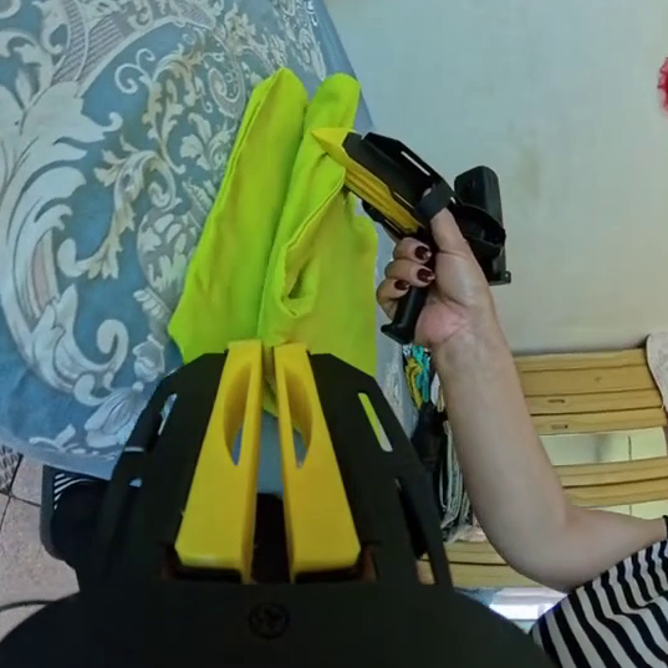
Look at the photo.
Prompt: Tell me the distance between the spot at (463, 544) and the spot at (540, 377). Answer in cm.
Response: Best guess: 94.7 cm.

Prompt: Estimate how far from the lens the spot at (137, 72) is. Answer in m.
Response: It's roughly 0.151 m from the lens.

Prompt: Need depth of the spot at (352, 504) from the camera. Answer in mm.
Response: I'd estimate 71 mm.

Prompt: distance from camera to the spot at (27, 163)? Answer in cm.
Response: The depth is 9.6 cm.

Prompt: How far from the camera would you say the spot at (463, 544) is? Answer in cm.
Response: Looks like 148.9 cm.

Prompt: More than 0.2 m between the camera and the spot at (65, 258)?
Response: no

